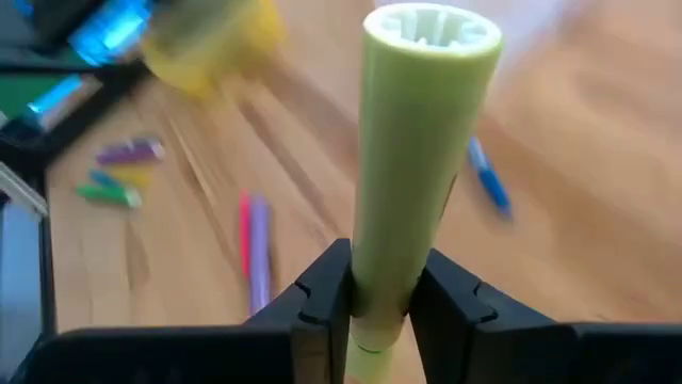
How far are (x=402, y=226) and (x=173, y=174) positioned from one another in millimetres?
433

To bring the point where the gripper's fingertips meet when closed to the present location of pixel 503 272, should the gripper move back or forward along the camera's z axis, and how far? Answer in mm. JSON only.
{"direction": "forward", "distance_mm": 130}

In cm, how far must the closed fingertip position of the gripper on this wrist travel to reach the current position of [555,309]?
17.4

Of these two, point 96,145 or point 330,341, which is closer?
point 330,341

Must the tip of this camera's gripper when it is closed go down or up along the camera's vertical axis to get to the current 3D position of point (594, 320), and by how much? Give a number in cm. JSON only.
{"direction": "down", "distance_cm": 6.1}

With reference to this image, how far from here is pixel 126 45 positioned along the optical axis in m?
0.694

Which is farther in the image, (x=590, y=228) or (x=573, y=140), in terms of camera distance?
(x=573, y=140)

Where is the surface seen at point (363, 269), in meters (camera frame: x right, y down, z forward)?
(0.004, 0.019, 0.083)

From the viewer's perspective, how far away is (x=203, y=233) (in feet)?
1.203

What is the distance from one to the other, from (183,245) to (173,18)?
386mm

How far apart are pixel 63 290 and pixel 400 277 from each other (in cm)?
49.8

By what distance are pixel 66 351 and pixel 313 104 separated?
0.377 metres

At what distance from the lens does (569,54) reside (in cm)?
29.6

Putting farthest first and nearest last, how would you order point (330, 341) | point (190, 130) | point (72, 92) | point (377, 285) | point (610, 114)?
point (72, 92), point (190, 130), point (610, 114), point (377, 285), point (330, 341)

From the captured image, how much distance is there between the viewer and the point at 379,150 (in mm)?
60

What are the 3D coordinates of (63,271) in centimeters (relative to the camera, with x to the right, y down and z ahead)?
(-36.1, 10.1, 43.0)

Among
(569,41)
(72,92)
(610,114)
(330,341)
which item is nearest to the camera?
(330,341)

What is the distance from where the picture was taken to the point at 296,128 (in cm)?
38.5

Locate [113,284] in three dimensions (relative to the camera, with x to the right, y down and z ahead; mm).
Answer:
(-266, 105, 384)

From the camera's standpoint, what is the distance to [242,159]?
0.396 meters

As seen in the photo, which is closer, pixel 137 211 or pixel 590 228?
pixel 590 228

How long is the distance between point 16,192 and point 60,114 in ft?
0.644

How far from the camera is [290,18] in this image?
1.622 feet

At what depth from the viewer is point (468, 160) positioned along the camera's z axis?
28.9cm

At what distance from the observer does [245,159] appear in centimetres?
39.5

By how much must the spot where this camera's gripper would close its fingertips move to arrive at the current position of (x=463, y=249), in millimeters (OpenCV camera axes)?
(75, 25, 148)

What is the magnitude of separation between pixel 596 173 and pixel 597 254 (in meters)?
0.061
